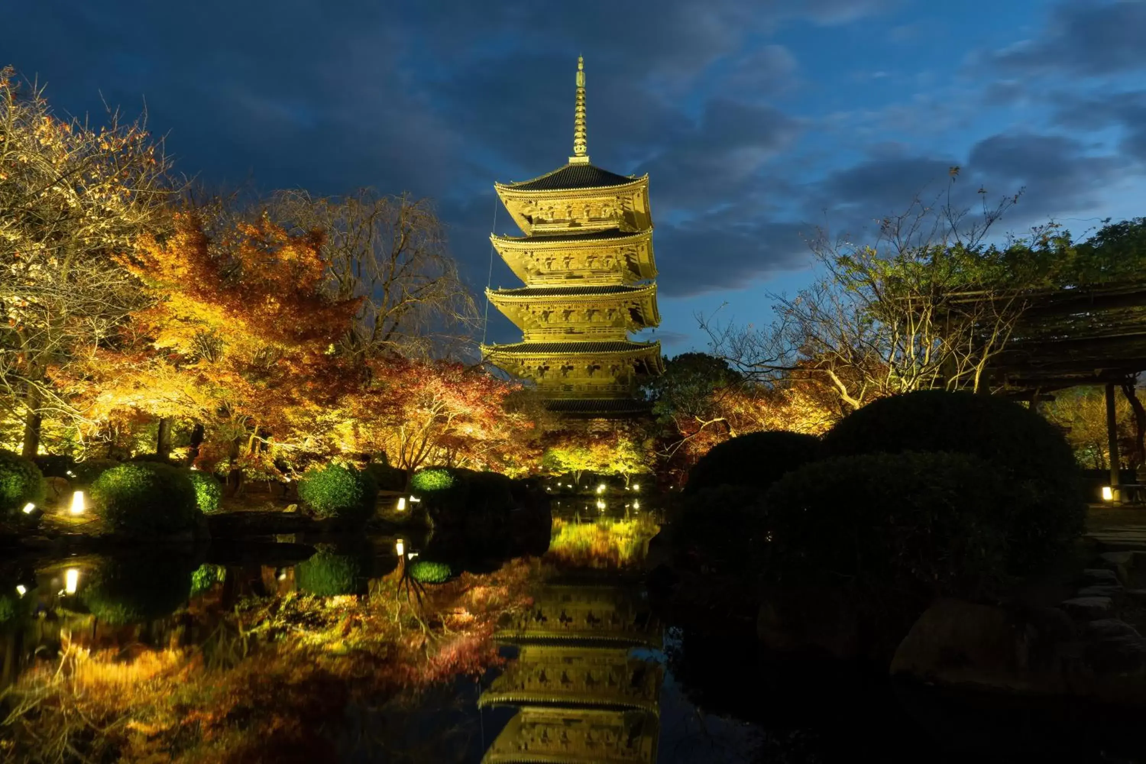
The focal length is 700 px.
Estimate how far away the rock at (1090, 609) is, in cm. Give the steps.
Opposite edges: (1061, 607), (1113, 607)
True span ≈ 37.6 cm
Span in pixels = 1113 - 1061 = 52 px
Distance = focal length · true span / span in pixels = 700 · 37.6 / 52 = 506.2 cm
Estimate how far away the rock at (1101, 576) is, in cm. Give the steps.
Opposite edges: (1082, 574), (1119, 580)
True span ≈ 33.9 cm
Span in pixels = √((1119 - 1082)² + (580 - 574)²) = 37 px
Distance = focal length · true span / span in pixels = 700 · 33.9 / 37 = 641.4 cm
